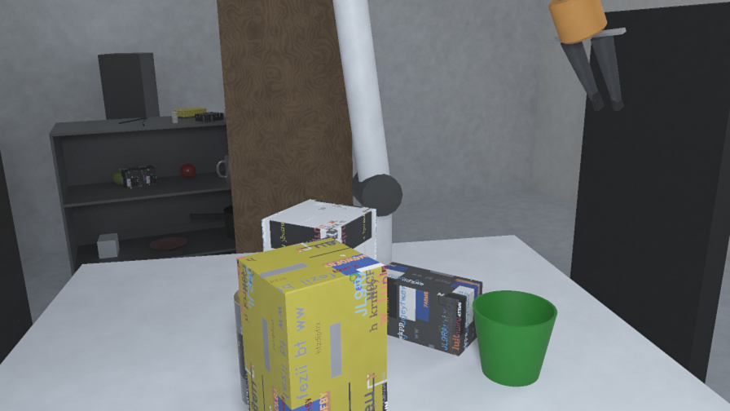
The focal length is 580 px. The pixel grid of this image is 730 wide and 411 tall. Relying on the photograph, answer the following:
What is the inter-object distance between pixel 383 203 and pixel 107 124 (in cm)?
183.1

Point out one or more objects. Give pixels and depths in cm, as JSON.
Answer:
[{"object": "box", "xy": [431, 307], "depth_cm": 69.8}, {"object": "cup", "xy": [510, 343], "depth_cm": 60.9}]

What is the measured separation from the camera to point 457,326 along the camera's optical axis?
2.245 ft

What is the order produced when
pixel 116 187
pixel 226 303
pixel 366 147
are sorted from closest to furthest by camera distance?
1. pixel 366 147
2. pixel 226 303
3. pixel 116 187

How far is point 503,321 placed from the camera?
2.248ft

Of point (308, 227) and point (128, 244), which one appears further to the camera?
point (128, 244)

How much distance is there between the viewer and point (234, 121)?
210.3cm

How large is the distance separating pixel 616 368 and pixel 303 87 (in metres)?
1.649

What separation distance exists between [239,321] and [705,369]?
168.6 cm

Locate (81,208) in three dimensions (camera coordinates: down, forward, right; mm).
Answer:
(12, 2461, -1198)

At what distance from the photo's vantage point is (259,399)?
1.344ft

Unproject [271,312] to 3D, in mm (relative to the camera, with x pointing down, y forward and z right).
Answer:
(67, 364, -58)

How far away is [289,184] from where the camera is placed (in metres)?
2.198

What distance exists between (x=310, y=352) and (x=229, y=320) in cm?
45.9

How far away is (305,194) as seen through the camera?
221.8cm

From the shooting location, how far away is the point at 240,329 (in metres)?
0.575

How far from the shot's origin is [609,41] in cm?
81.9

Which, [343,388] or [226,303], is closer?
[343,388]
